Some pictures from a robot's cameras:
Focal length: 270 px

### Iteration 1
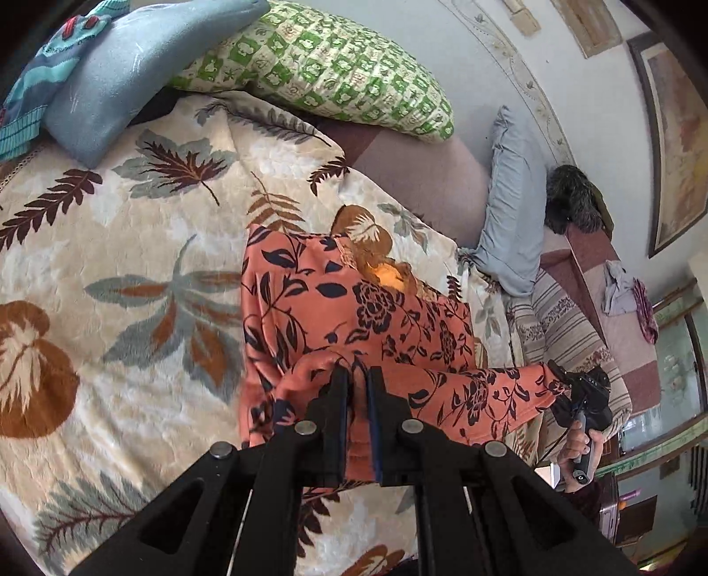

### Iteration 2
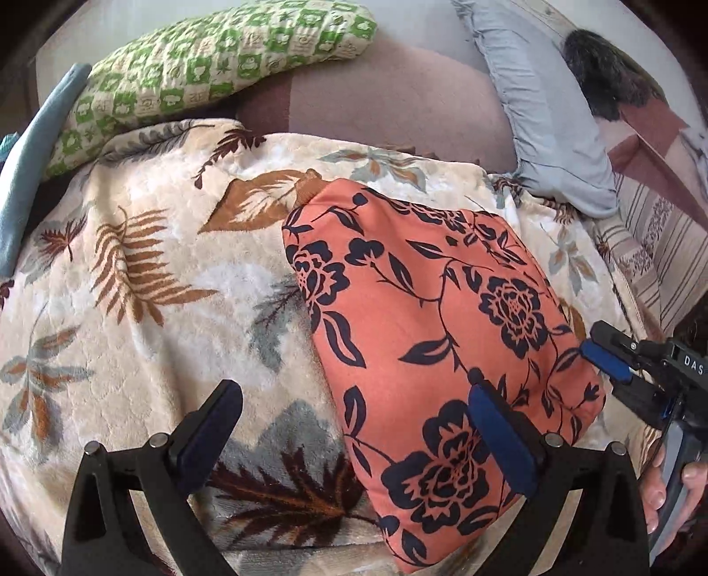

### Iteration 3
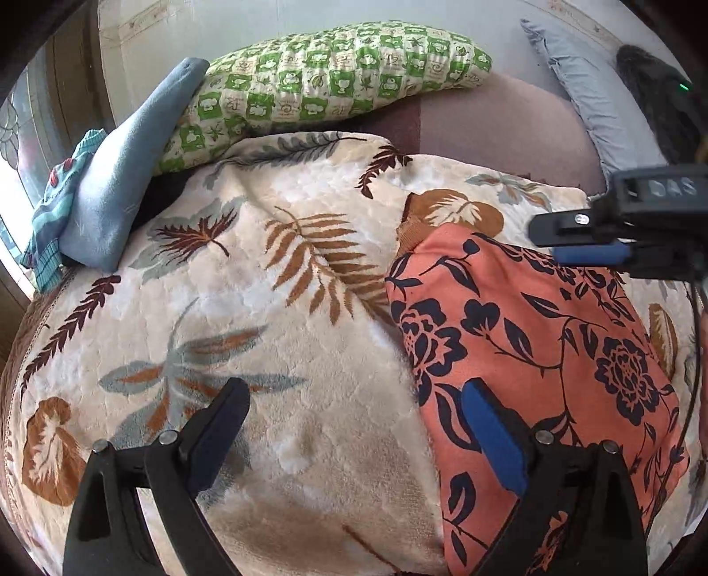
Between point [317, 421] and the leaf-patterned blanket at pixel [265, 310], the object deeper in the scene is the leaf-patterned blanket at pixel [265, 310].
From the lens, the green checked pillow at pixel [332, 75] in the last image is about 28.2 centimeters away.
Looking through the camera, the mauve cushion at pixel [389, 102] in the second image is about 37.1 centimeters away.
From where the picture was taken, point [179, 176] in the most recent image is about 32.2 centimeters away.
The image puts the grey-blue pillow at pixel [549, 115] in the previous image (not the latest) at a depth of 29.8 centimeters.
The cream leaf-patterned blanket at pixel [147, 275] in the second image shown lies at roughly 18.9 centimeters from the camera.
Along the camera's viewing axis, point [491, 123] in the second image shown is 39.3 centimeters out.
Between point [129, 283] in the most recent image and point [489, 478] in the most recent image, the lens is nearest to point [489, 478] in the most recent image.
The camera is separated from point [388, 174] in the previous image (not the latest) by 34.6 centimeters.
